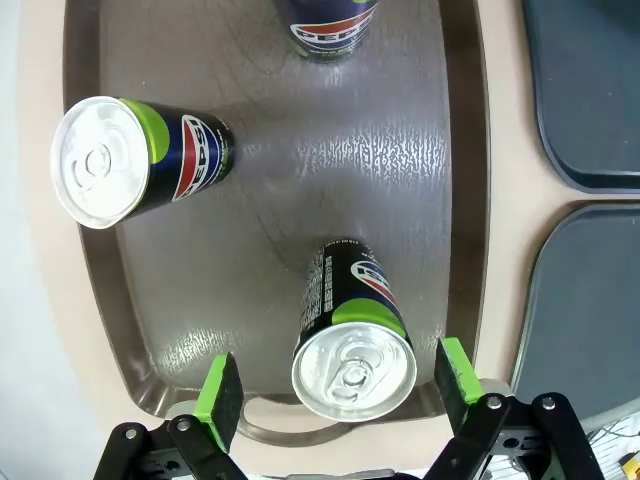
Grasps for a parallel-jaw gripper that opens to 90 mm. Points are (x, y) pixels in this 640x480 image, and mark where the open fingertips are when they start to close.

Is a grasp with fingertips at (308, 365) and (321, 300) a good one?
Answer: No

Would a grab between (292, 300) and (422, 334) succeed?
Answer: Yes

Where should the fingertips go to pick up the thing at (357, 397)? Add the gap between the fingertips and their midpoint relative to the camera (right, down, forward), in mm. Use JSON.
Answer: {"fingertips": [[274, 347], [426, 329]], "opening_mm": 74, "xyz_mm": [15, 45, 168]}

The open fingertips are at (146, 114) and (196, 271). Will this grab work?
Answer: No

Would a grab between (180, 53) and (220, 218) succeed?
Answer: No

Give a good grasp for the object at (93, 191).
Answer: [[129, 77], [145, 232]]

